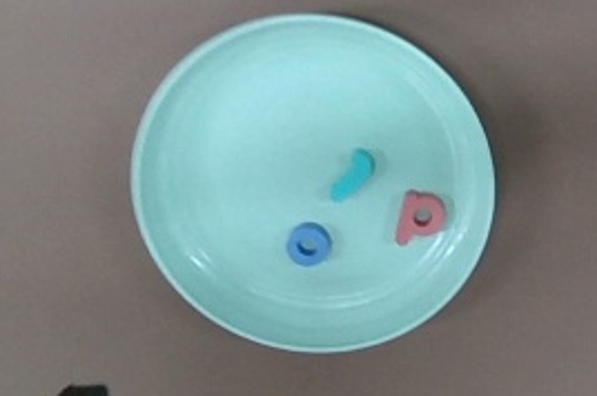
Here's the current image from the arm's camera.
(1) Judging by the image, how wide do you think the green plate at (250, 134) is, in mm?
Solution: That'd be about 197 millimeters.
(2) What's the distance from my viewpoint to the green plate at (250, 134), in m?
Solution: Somewhere near 0.488 meters.
